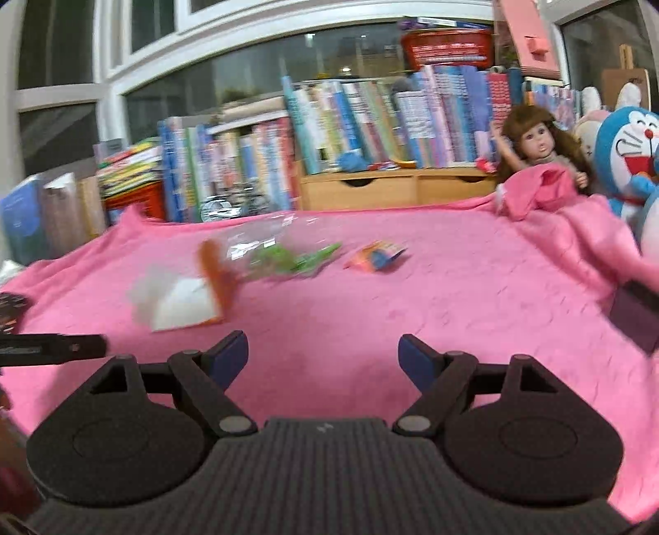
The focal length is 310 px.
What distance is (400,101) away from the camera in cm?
55.5

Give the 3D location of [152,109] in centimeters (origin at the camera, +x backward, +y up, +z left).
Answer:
(-90.6, 58.0, 65.3)

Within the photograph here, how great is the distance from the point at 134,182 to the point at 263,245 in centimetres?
57.7

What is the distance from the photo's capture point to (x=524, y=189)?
415 millimetres

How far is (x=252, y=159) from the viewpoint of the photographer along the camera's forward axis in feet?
2.241

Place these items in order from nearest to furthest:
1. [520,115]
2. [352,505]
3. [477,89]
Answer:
[352,505]
[520,115]
[477,89]

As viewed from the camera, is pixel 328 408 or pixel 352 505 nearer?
pixel 352 505

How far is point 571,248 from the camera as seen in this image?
0.925 feet

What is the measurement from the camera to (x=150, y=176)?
0.656m

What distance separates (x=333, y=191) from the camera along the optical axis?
63.9cm

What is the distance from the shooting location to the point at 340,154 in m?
0.660

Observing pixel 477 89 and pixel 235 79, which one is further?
pixel 235 79

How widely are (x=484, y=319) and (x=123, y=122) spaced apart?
47.68 inches

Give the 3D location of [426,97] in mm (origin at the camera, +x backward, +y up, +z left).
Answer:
(-538, 342, -203)

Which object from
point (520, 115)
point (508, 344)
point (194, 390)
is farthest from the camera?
point (520, 115)

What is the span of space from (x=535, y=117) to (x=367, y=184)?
0.369 metres

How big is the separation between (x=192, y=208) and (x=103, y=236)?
24.1 centimetres

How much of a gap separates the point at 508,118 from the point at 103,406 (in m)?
0.636

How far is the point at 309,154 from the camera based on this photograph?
656 millimetres

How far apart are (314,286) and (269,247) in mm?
68

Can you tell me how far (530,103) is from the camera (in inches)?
17.69

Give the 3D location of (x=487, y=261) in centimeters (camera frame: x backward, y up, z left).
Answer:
(-35.0, 0.4, -20.2)

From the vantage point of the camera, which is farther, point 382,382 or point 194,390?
point 382,382
